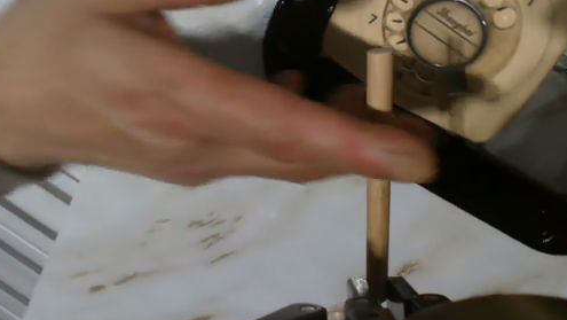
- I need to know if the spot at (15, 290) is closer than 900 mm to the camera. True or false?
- true
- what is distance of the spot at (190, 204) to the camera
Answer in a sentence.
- The camera is 463 mm from the spot at (190, 204).
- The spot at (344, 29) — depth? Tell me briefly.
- About 343 mm.
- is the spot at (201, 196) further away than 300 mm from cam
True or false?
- true
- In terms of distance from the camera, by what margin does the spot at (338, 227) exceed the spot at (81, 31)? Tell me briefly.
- Roughly 241 mm.
